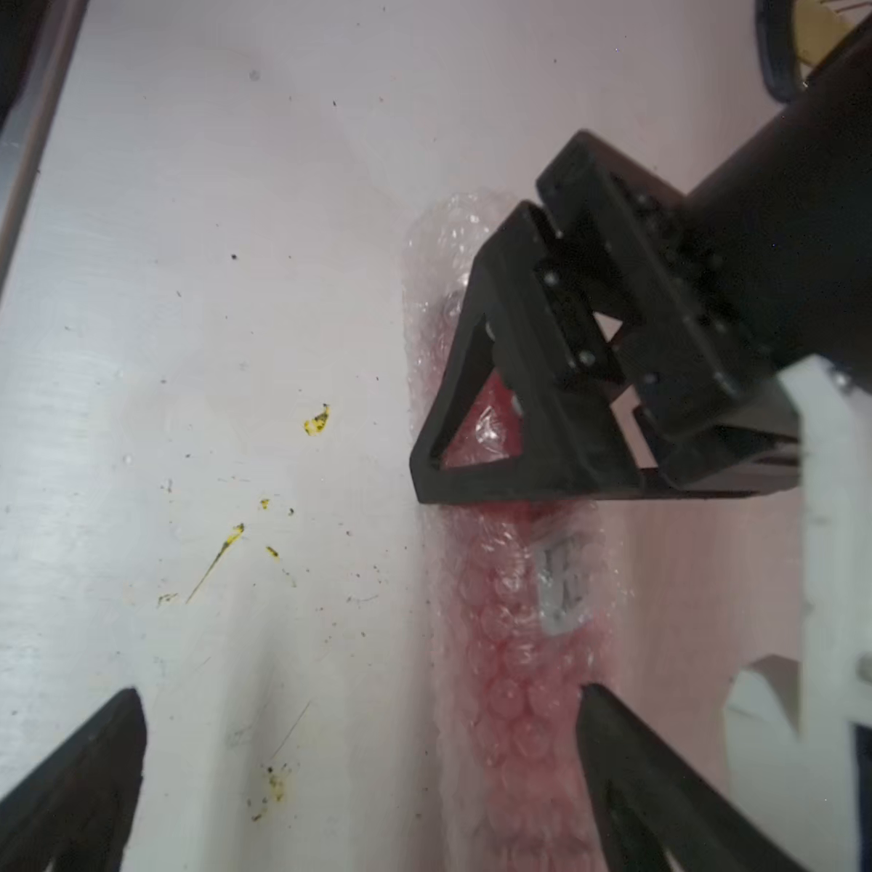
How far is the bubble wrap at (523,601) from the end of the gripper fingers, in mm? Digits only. 67
